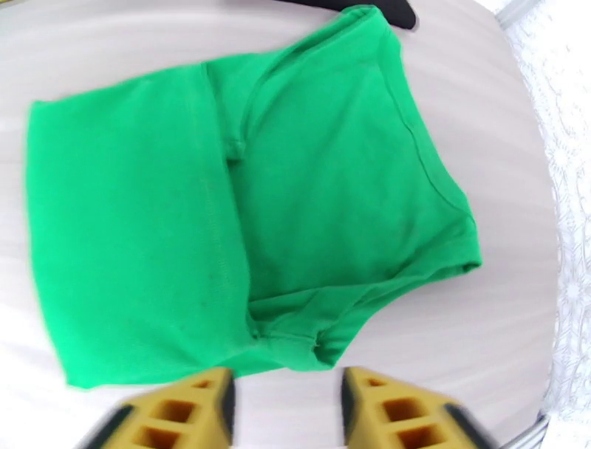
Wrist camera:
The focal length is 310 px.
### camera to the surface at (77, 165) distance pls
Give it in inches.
7.1 inches.

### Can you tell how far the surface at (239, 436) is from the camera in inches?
7.2 inches.

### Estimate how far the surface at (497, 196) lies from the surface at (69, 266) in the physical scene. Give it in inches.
15.3 inches.

